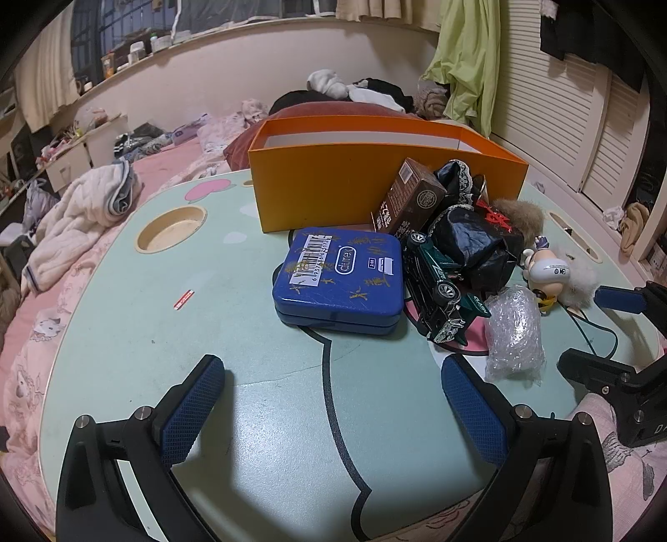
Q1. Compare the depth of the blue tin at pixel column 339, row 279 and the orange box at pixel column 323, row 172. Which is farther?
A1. the orange box

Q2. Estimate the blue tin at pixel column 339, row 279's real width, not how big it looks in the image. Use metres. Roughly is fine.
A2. 0.06 metres

